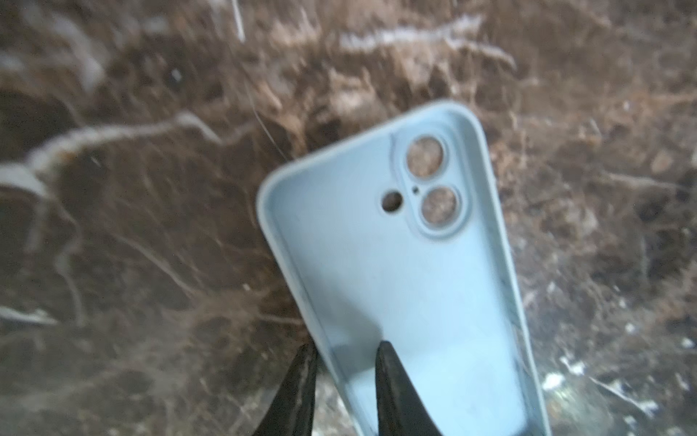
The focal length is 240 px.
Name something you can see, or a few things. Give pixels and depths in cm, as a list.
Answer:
- phone case (396, 264): 9.5 cm

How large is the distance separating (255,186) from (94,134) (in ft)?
0.17

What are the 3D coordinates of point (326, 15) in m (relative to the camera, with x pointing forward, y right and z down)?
(0.077, -0.006, -0.060)

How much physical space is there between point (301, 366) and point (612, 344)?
13.9 centimetres

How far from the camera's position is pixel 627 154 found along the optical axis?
94mm

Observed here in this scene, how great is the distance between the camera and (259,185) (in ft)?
0.28

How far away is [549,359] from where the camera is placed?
109 mm

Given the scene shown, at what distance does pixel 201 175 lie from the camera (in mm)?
82

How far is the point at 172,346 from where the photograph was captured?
92mm

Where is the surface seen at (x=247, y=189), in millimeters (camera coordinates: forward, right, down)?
(84, -34, -9)

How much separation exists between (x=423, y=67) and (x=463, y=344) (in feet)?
0.33

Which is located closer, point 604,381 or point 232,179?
point 232,179

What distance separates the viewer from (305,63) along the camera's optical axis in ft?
0.26

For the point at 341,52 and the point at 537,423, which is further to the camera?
the point at 537,423

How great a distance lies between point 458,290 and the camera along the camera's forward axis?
3.88 inches

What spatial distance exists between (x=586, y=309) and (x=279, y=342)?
0.13 meters

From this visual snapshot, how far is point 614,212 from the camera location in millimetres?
99
